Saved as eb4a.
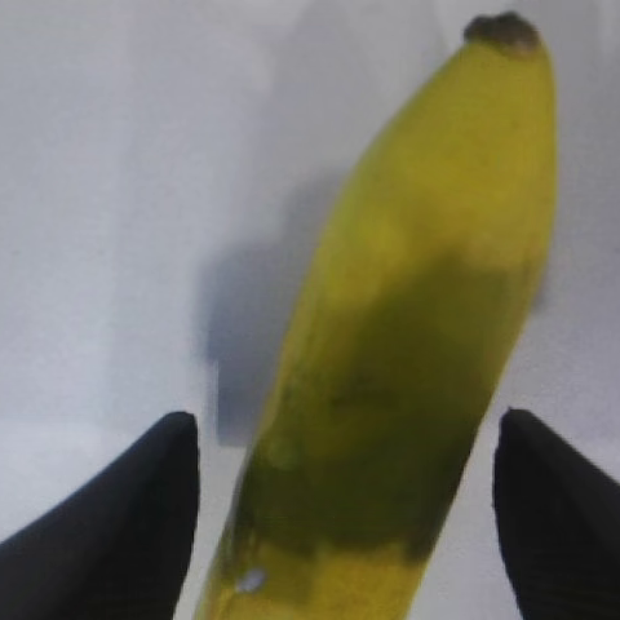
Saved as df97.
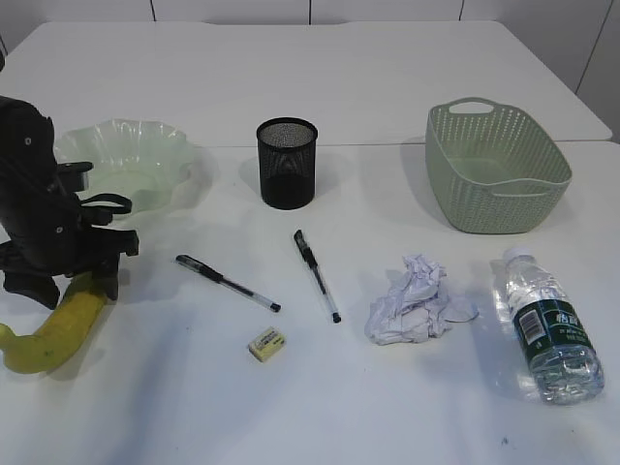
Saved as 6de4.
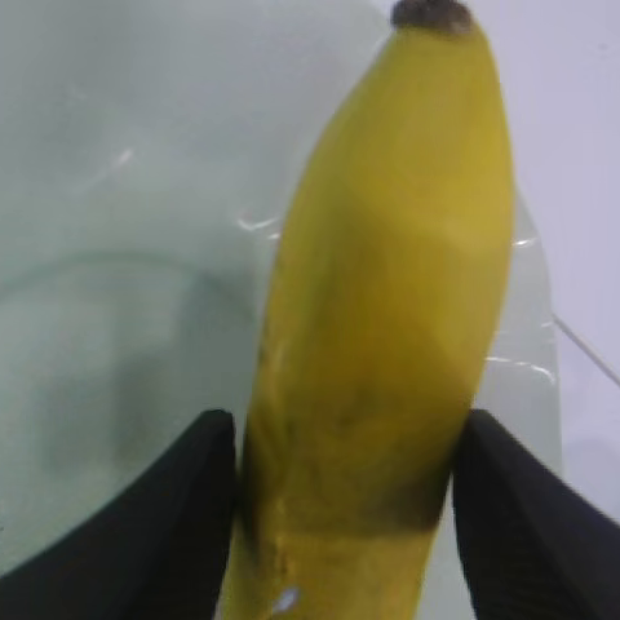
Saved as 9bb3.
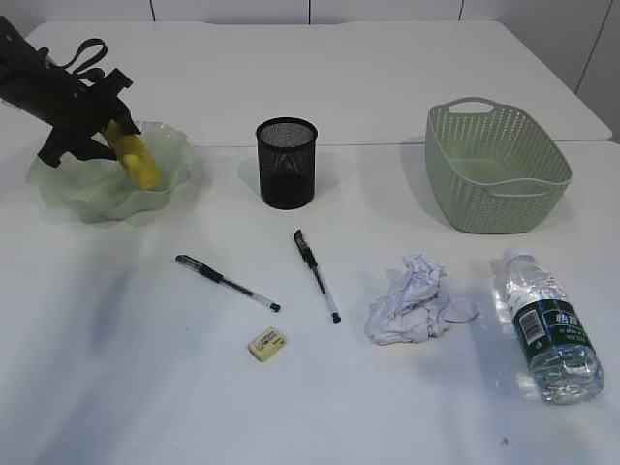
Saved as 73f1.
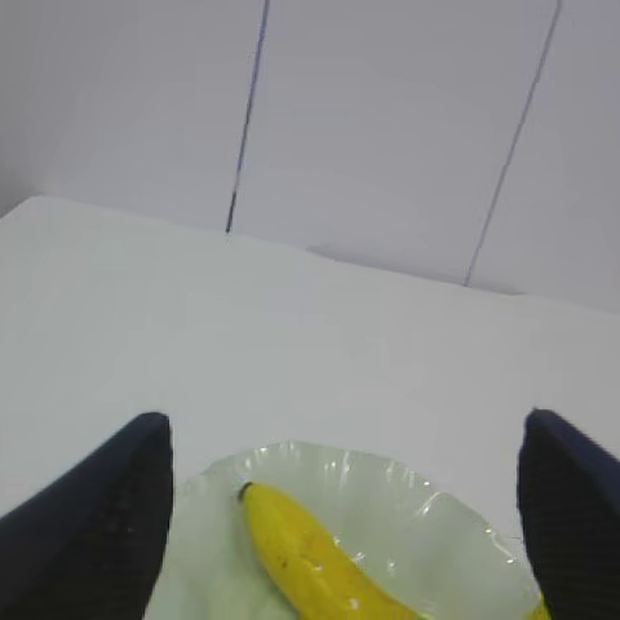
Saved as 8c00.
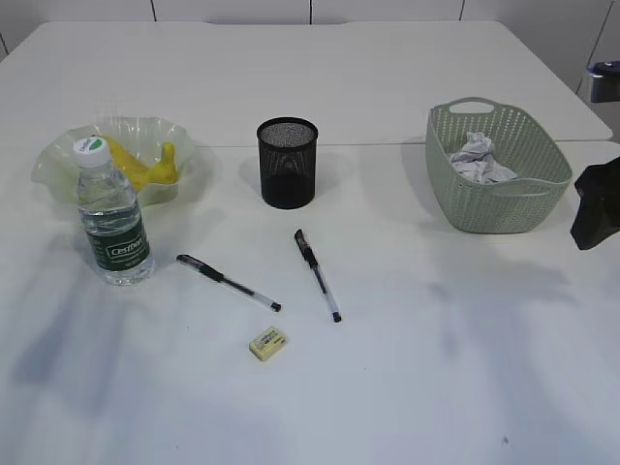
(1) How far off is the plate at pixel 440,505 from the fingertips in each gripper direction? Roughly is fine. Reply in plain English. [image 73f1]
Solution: It needs 7 centimetres right, 22 centimetres down and 25 centimetres forward.
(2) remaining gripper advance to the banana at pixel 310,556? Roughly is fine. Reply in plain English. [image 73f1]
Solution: 19 centimetres ahead.
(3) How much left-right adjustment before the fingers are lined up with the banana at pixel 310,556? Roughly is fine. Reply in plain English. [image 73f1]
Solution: Close to 2 centimetres left.
